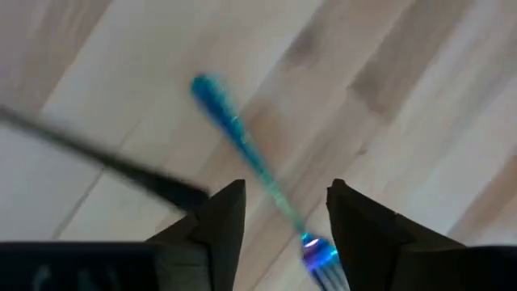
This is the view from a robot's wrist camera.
How far does the arm still need to advance before the fingertips are even with the blue iridescent fork at pixel <320, 258> in cm?

4.7 cm

What side-to-side motion aligns the claw with the blue iridescent fork at pixel <320, 258> in cm?

3.1 cm right

